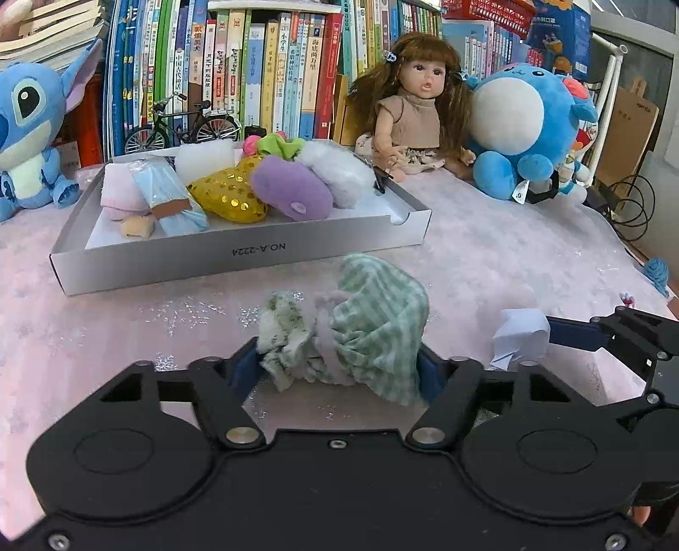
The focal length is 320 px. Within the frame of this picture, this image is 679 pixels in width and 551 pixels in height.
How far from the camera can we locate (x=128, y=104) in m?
0.332

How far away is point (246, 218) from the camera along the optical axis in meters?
0.252

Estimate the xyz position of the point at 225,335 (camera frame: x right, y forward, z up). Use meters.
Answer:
(-0.065, 0.172, -0.040)

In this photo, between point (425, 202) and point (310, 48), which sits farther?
point (310, 48)

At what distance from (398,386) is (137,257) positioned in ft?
0.559

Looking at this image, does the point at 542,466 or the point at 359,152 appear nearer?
the point at 542,466

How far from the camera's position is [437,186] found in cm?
42.1

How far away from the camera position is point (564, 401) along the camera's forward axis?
63 mm

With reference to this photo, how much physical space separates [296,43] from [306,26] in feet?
0.111

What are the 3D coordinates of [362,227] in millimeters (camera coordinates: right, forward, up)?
(19, 235, 30)

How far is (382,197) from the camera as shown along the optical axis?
0.326 meters

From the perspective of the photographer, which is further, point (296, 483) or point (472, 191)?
point (472, 191)

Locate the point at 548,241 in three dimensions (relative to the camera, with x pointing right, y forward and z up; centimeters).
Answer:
(27.1, 34.1, 3.3)

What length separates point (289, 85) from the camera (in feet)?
1.454

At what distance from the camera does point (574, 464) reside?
0.126 feet

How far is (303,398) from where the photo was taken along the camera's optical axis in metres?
0.149

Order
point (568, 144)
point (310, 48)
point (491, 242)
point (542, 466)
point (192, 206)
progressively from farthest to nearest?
point (310, 48) > point (568, 144) > point (491, 242) > point (192, 206) > point (542, 466)

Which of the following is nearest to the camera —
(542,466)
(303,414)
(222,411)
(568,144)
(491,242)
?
(542,466)

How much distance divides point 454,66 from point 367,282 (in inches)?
16.41

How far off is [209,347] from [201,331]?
1.3cm

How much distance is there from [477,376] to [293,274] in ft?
0.521

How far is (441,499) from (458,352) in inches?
6.27

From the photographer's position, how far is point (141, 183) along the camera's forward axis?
0.734ft
